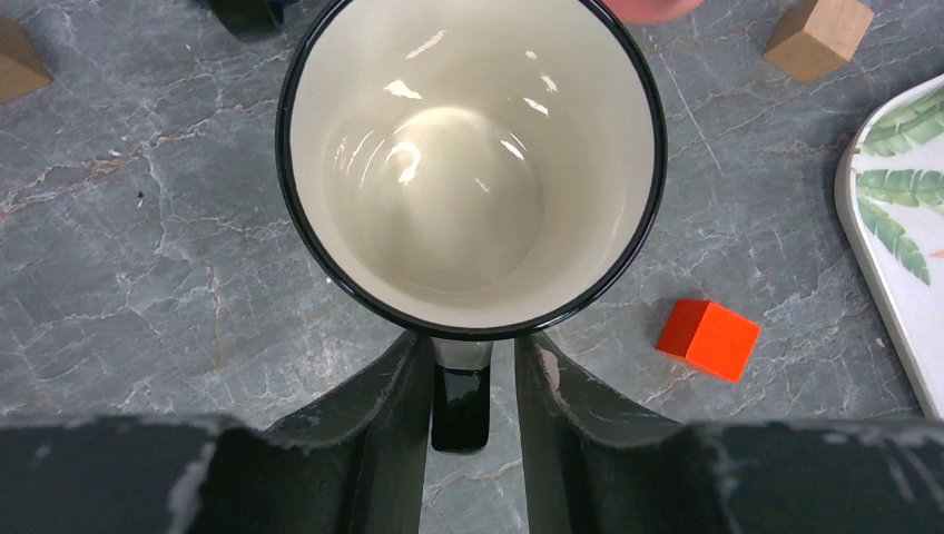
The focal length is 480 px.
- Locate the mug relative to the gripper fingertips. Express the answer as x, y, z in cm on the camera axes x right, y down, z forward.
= -0.1, -5.9, -1.2
